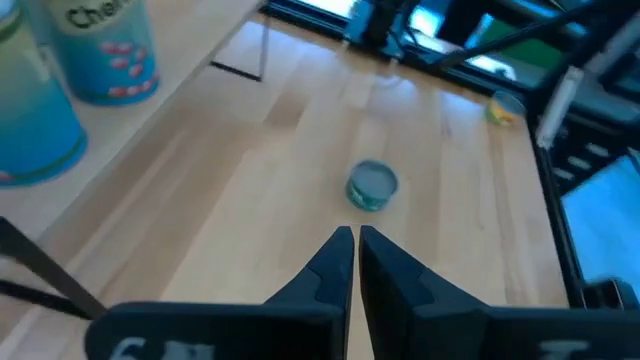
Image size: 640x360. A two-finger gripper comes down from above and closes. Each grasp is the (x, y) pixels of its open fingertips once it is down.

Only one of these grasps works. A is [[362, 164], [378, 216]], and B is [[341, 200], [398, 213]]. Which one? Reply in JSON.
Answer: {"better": "A", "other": "slips"}

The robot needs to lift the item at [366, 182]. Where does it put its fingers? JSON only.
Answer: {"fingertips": [[342, 173], [396, 205]]}

